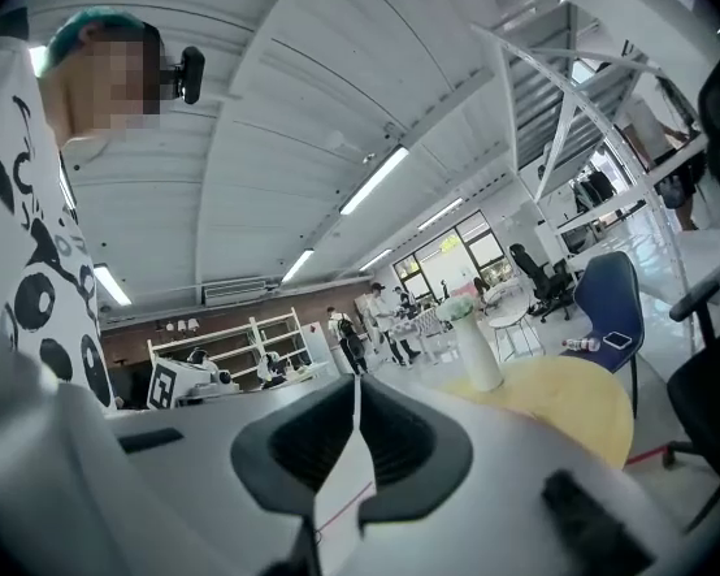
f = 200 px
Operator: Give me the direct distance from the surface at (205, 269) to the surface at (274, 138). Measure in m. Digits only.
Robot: 2.62
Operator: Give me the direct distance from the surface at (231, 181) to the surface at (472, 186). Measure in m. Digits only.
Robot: 4.99
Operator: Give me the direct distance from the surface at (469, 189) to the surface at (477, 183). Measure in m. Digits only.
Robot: 0.24
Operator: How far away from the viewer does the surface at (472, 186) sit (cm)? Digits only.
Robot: 411
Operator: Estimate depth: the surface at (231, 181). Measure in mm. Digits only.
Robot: 1747
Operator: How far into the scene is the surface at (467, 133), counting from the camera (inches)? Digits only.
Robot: 91
